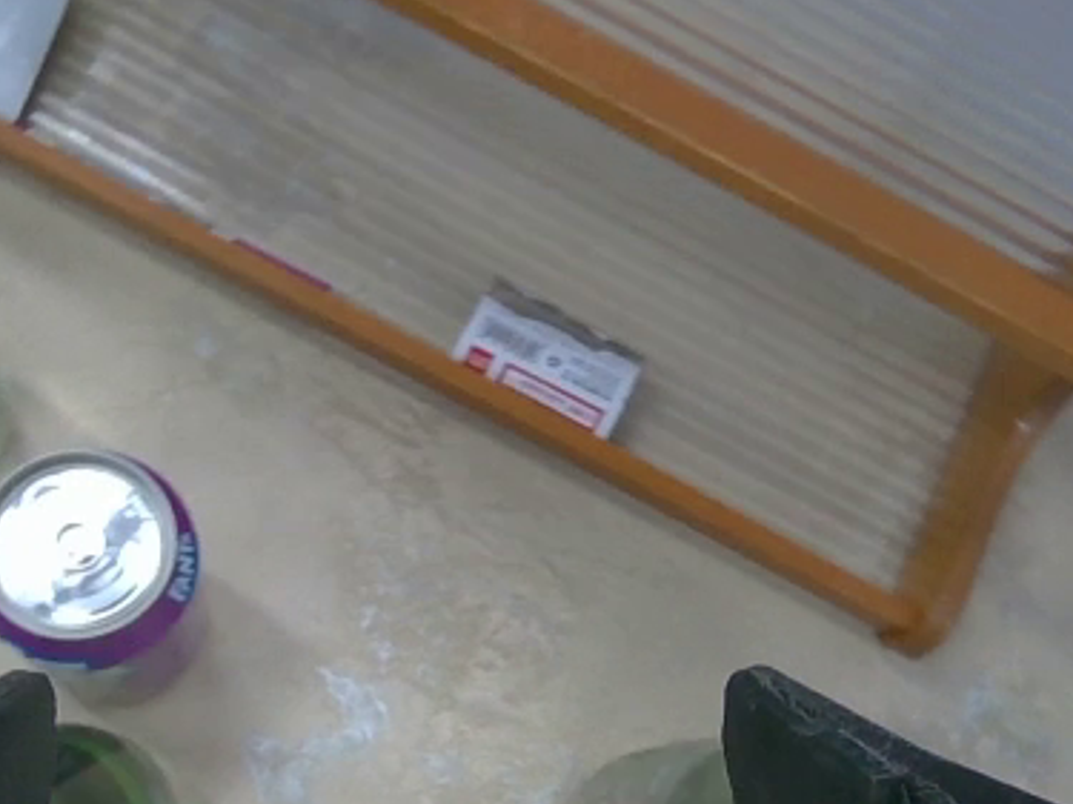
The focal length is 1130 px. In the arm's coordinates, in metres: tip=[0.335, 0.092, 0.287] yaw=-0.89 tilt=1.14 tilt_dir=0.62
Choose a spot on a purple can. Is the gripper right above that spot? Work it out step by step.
Purple can: pixel (90, 556)
Going straight down, the gripper lands at: (302, 790)
Gap right in the picture ≈ -0.064 m
Gap up in the picture ≈ 0.059 m
Picture right, in the arm's axes = (cos(yaw), sin(yaw)) = (cos(-0.89), sin(-0.89)) = (0.629, -0.777)
Picture up, in the arm's axes = (-sin(yaw), cos(yaw)) = (0.777, 0.629)
Move = gap right × picture right + gap up × picture up = -0.064 × (0.629, -0.777) + 0.059 × (0.777, 0.629) = (0.006, 0.087) m
New position = tip + move = (0.335, 0.092) + (0.006, 0.087) = (0.341, 0.179) m
Length of the move = √(0.006² + 0.087²) = 0.087 m
Lined up (within 0.02 m)? 0.087 ≥ 0.02, so no
